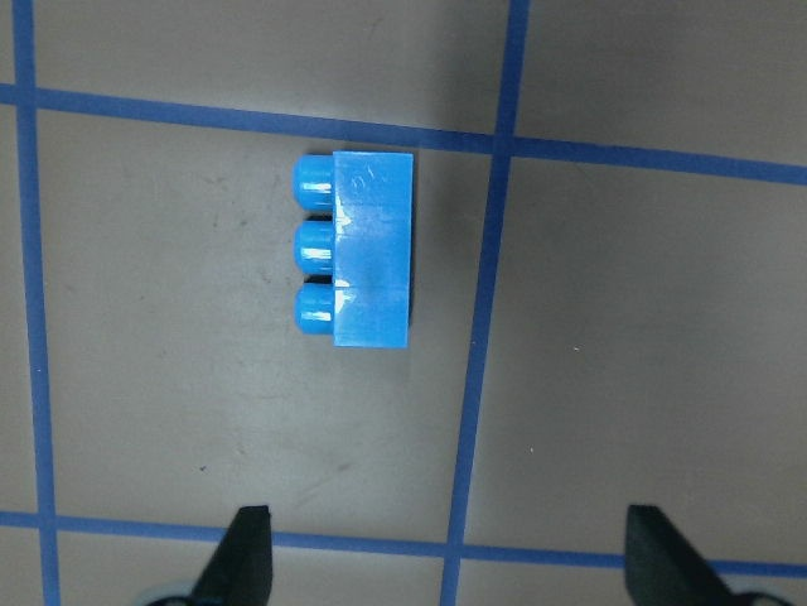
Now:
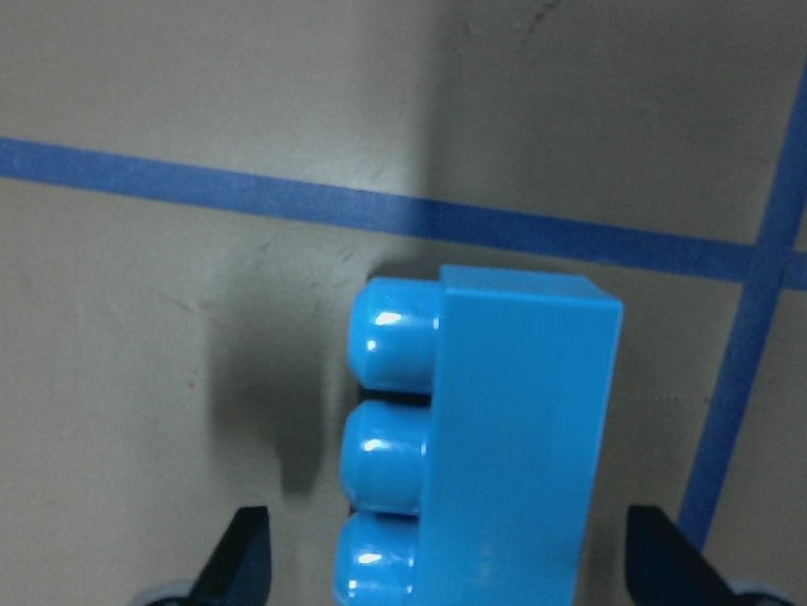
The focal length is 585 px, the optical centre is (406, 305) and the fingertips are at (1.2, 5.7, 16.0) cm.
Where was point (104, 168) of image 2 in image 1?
[165, 110]
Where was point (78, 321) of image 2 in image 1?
[155, 192]
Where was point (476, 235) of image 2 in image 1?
[356, 136]
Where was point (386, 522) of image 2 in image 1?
[317, 282]
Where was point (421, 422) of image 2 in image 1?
[330, 226]
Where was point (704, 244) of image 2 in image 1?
[469, 135]
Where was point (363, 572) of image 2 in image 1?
[307, 308]
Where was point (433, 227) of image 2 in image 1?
[333, 133]
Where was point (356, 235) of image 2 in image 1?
[294, 139]
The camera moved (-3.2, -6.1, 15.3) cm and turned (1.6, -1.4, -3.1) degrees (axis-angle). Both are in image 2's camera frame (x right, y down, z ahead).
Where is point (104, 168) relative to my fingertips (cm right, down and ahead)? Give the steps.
Match in image 1: (165, 110)
Lens distortion: small
Corrected for the turn = (165, 110) rotated by (-1.6, 1.4, 3.1) degrees = (194, 118)
Shift in x = 194 - 104 = 90 px
Pixels from centre = 194 - 406 = -212 px
Depth = (focal length · move right - pixels from centre · move ahead) / shift = (585 · (-3.2) - (-212) · 15.3) / 90 = (-1872 - (-3243.6)) / 90 = 1371.6 / 90 = 15.2 cm
Right of the camera = (x - centre x) · depth / focal length = (104 - 406) · 15.2 / 585 = -7.8 cm
Down from the camera = (y - centre y) · depth / focal length = (168 - 305) · 15.2 / 585 = -3.6 cm
From the fingertips = (right, down, depth) - fingertips = (-7.8, -3.6, 15.2) - (1.2, 5.7, 16.0) = (-9.0, -9.3, -0.8) cm
Would the fingertips close on that exact spot? no
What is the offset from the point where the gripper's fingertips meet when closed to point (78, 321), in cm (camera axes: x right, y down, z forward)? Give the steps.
Match in image 1: (155, 192)
Lens distortion: small
Corrected for the turn = (155, 192) rotated by (-1.6, 1.4, 3.1) degrees = (179, 197)
Shift in y = 197 - 321 = -124 px
Pixels from centre = 197 - 305 = -108 px
Depth = (focal length · move down - pixels from centre · move ahead) / shift = (585 · (-6.1) - (-108) · 15.3) / (-124) = (-3568.5 - (-1652.4)) / (-124) = -1916.1 / (-124) = 15.5 cm
Right of the camera = (x - centre x) · depth / focal length = (78 - 406) · 15.5 / 585 = -8.7 cm
Down from the camera = (y - centre y) · depth / focal length = (321 - 305) · 15.5 / 585 = 0.4 cm
From the fingertips = (right, down, depth) - fingertips = (-8.7, 0.4, 15.5) - (1.2, 5.7, 16.0) = (-9.9, -5.3, -0.5) cm
Would the fingertips close on that exact spot? no
